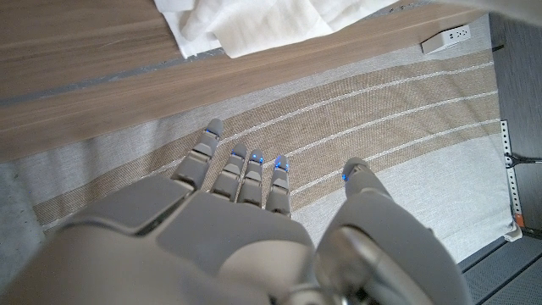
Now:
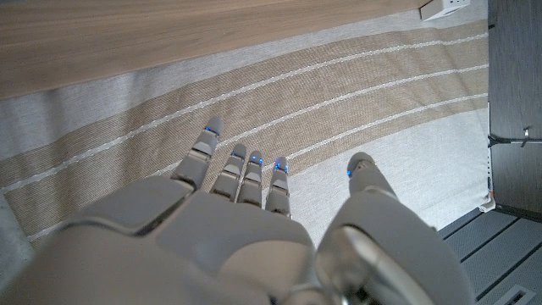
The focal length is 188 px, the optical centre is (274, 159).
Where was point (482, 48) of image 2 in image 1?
[488, 76]
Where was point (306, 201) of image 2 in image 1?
[316, 232]
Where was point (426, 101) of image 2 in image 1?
[434, 129]
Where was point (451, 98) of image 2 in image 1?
[461, 125]
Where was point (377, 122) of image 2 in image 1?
[384, 152]
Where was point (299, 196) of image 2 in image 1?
[309, 227]
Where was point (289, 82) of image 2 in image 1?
[296, 119]
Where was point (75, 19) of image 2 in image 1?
[117, 94]
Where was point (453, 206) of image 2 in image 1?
[473, 235]
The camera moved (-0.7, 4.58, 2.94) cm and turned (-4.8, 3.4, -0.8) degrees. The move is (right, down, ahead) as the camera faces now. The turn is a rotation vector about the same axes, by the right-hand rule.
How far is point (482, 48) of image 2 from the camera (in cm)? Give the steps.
Match in image 1: (488, 76)
Lens distortion: small, but non-square pixels can throw off triangulation
Depth ≈ 76.7 cm
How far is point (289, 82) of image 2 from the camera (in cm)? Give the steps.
Match in image 1: (296, 119)
Lens distortion: small, but non-square pixels can throw off triangulation
Depth ≈ 55.7 cm
